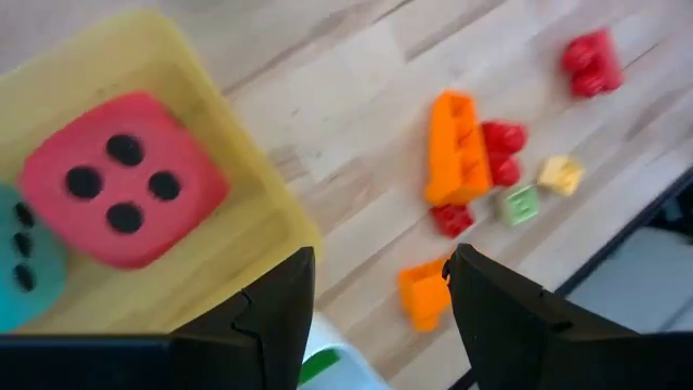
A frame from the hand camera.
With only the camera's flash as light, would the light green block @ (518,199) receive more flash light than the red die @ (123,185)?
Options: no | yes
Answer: no
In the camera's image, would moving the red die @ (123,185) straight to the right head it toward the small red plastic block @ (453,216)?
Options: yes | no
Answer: yes
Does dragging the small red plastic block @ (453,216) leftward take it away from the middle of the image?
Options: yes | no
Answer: no
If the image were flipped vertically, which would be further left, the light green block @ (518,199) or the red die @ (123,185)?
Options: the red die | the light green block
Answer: the red die
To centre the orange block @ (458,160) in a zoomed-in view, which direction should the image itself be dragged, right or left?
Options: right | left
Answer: left
